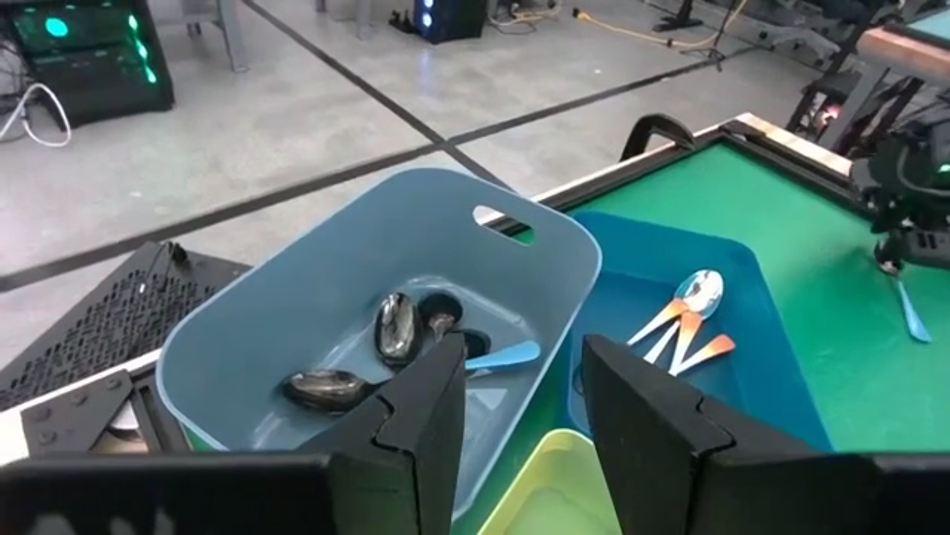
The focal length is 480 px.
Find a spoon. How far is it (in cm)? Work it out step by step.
Location: (397, 326)
Edges: (374, 330), (422, 330)
Size in the image = 422 - 374 = 48 px
True size ~ 3.9 cm
Depth = focal length * true size / size in the image = 480 * 3.9 / 48 = 39.0 cm
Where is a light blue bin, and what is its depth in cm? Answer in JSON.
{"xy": [404, 242], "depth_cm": 41.9}
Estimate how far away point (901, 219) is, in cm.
55.6
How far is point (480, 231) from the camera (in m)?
0.413
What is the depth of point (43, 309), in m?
1.307
